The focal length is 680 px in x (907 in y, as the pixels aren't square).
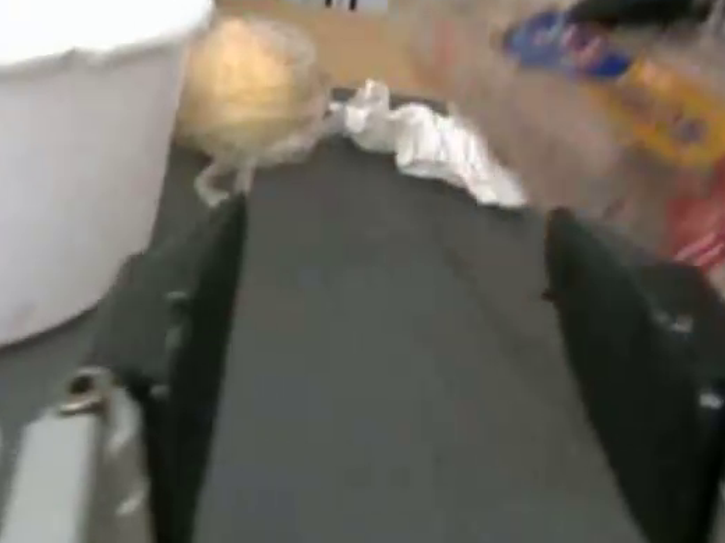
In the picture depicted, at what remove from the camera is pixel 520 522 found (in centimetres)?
24.4

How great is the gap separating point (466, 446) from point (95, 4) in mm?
246

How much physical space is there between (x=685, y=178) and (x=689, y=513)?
0.178 m

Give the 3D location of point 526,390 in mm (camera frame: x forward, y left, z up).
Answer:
(300, -72, -39)

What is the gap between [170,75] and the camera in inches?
10.15

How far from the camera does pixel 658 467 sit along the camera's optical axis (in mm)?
91

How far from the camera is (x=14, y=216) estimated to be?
0.222 m

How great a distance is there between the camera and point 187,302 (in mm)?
92

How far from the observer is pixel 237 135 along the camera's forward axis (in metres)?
0.385

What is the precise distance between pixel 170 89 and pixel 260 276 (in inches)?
3.38

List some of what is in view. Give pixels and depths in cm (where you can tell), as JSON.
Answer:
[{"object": "small clear tub", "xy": [250, 88]}, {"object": "clear hinged tray", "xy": [651, 130]}, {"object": "white tissue wad", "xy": [427, 144], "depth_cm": 43.1}]

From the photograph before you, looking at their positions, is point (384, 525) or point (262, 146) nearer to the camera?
point (384, 525)

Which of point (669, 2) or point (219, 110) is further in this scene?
point (219, 110)

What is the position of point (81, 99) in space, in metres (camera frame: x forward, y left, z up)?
(0.217, 0.092, 0.042)

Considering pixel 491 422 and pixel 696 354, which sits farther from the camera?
pixel 491 422

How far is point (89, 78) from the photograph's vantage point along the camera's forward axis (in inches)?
8.46

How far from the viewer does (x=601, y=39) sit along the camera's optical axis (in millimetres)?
297

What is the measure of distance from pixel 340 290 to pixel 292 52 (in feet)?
0.472
